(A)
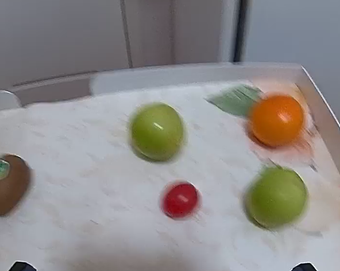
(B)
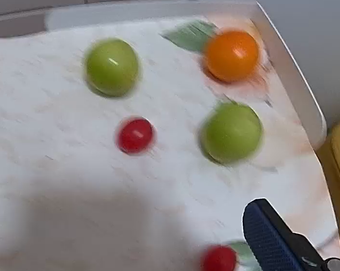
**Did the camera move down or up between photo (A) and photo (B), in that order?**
down

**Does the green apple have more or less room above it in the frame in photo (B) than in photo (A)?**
less

